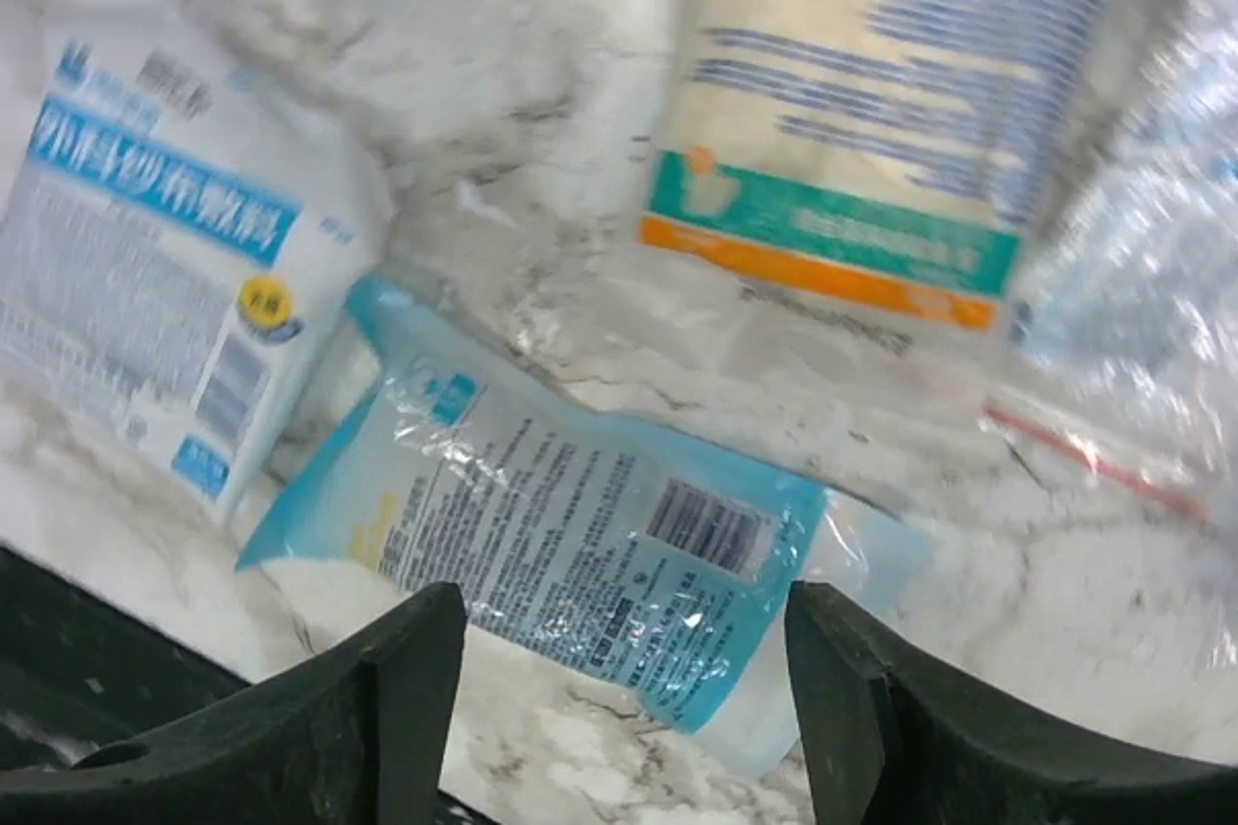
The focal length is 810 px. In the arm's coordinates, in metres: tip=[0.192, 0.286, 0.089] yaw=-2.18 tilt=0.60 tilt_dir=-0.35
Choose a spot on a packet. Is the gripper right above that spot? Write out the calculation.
Packet: at (194, 224)
Where the gripper would land: (671, 496)
Offset right in the image: about -0.119 m
Offset up in the image: about 0.067 m
Image right, in the arm's axes = (cos(yaw), sin(yaw)) = (cos(-2.18), sin(-2.18)) = (-0.572, -0.820)
Image up, in the arm's axes = (-sin(yaw), cos(yaw)) = (0.820, -0.572)
Move = offset right * image right + offset up * image up = -0.119 * (-0.572, -0.820) + 0.067 * (0.820, -0.572) = (0.123, 0.059) m
Target = tip + move = (0.192, 0.286) + (0.123, 0.059) = (0.315, 0.345) m
Distance to move = sqrt(0.123^2 + 0.059^2) = 0.136 m
Lined up (within 0.02 m)? 0.136 >= 0.02, so no
